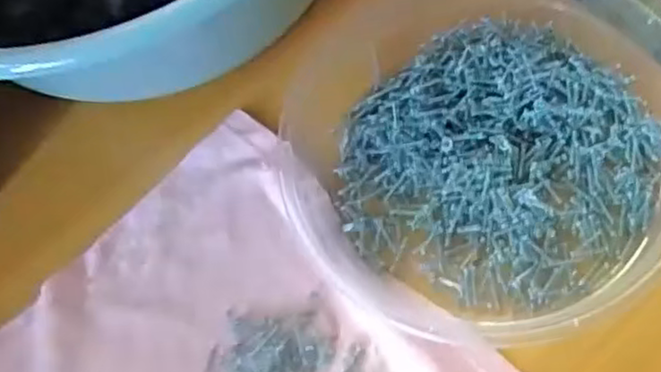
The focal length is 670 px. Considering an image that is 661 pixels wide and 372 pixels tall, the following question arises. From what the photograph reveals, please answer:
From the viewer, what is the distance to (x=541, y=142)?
0.340 meters

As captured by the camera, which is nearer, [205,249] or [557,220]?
[557,220]

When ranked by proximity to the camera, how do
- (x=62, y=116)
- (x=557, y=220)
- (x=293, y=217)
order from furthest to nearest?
(x=62, y=116)
(x=293, y=217)
(x=557, y=220)

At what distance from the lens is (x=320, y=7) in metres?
0.414

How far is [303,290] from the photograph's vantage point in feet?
1.134

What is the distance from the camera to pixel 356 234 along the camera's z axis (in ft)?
1.132

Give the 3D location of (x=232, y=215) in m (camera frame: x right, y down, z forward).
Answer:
(-0.049, 0.017, 0.375)

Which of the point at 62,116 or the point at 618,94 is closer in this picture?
the point at 618,94

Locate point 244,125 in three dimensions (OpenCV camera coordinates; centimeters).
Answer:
(-4.4, -3.1, 39.4)

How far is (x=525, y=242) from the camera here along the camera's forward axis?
0.315m

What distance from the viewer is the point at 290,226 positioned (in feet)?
1.182

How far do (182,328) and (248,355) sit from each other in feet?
0.125

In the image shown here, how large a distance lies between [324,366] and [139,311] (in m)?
0.101

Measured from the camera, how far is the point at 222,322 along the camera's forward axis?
1.151 feet

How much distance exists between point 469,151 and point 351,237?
0.074 meters

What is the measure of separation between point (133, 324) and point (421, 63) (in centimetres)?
20.0

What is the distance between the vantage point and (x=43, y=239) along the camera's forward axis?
1.407ft

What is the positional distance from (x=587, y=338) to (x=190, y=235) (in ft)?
0.695

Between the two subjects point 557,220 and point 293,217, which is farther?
point 293,217

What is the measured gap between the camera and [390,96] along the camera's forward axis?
0.367 meters

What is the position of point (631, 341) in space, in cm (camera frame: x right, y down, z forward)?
(14.0, 7.2, 28.8)

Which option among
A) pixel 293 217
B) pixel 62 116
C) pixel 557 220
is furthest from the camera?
pixel 62 116

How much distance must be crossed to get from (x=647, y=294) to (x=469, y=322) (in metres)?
0.086
